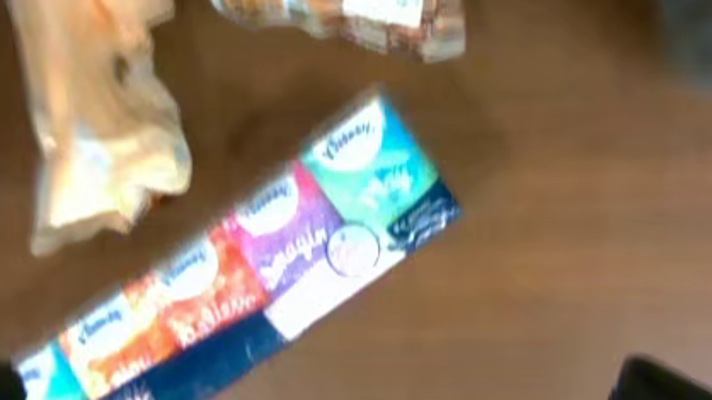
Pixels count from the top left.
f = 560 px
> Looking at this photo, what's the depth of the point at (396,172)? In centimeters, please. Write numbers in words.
Twenty-eight centimetres
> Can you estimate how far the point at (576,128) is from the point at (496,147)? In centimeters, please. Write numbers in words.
Five centimetres
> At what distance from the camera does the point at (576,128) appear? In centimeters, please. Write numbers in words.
Thirty-three centimetres
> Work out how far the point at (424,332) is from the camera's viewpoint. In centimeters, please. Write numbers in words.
Thirty-two centimetres
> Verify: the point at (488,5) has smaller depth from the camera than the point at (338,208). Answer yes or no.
No
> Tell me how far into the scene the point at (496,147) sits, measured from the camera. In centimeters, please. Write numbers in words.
Thirty-three centimetres
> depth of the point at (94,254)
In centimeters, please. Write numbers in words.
Thirty-five centimetres
